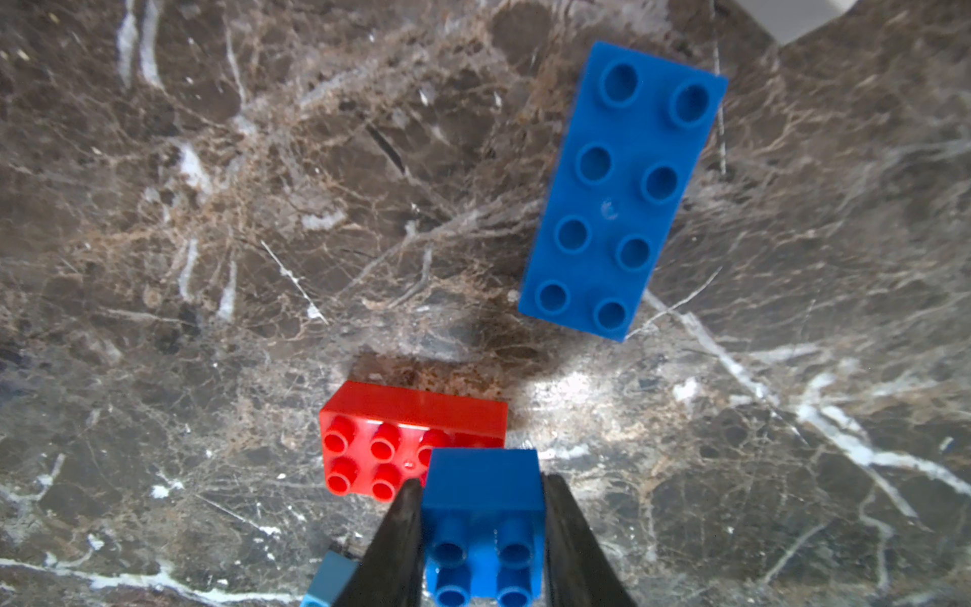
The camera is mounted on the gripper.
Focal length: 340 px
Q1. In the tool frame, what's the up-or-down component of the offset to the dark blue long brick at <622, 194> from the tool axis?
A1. Up by 2.8 inches.

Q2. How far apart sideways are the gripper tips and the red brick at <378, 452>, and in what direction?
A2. Left by 1.4 inches.

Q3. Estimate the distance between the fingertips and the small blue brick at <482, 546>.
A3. 0.5 inches.

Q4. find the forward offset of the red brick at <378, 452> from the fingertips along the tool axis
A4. 0.8 inches.

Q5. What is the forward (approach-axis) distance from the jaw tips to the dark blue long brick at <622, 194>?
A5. 1.0 inches.

